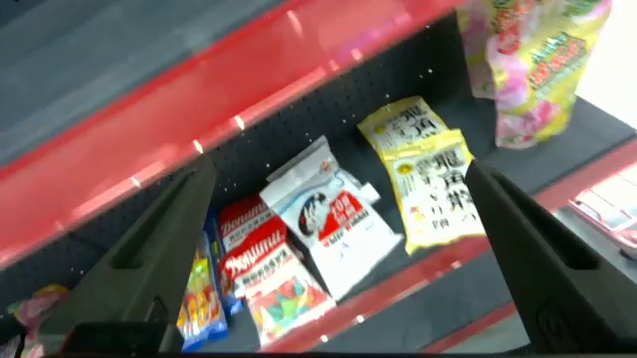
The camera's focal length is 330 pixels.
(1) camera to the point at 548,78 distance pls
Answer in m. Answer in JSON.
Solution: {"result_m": 0.436}
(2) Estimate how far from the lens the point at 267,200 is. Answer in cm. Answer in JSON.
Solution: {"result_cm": 54.9}
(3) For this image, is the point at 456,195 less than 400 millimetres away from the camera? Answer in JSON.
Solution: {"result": false}
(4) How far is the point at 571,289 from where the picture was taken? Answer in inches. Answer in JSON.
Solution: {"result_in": 3.0}
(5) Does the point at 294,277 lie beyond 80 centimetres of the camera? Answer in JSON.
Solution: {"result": false}
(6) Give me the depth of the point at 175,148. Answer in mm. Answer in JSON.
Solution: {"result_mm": 166}
